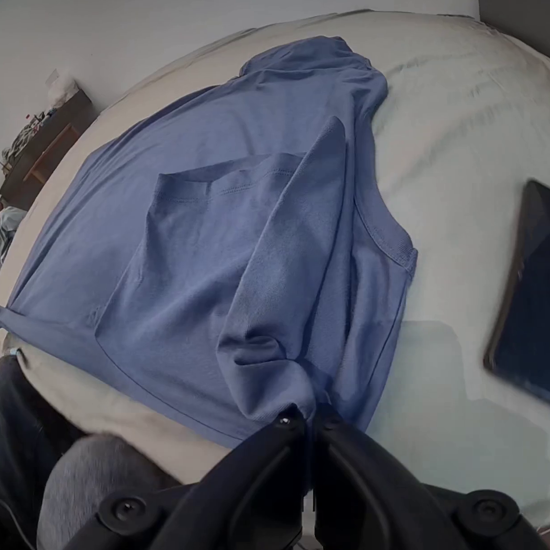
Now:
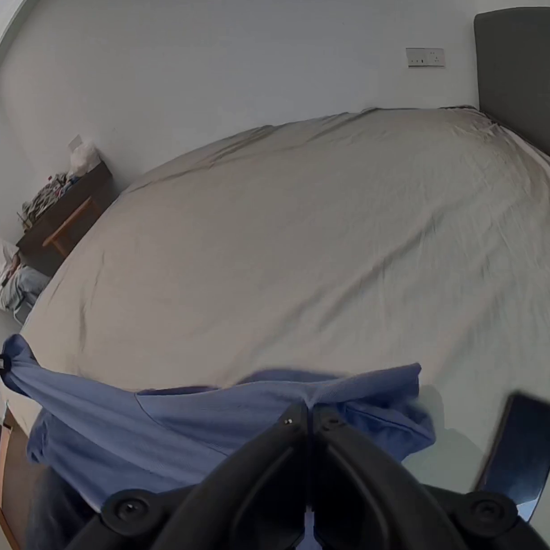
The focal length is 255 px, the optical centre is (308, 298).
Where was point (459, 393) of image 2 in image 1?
[458, 167]
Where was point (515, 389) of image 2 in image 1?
[527, 179]
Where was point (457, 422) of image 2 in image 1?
[462, 194]
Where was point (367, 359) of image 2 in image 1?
hidden
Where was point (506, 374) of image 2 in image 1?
[515, 163]
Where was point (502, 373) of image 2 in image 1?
[509, 162]
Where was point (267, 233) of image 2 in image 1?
hidden
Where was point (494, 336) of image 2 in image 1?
[492, 132]
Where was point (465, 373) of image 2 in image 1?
[462, 152]
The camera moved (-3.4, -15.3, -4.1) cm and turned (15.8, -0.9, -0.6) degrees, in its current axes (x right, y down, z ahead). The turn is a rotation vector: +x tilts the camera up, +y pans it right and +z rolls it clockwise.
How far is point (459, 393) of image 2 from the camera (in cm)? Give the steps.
Match in image 1: (458, 167)
Lens distortion: too large to triangulate
Depth by eye: about 22.4 cm
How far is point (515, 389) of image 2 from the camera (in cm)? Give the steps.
Match in image 1: (527, 179)
Lens distortion: too large to triangulate
Depth by eye: about 20.4 cm
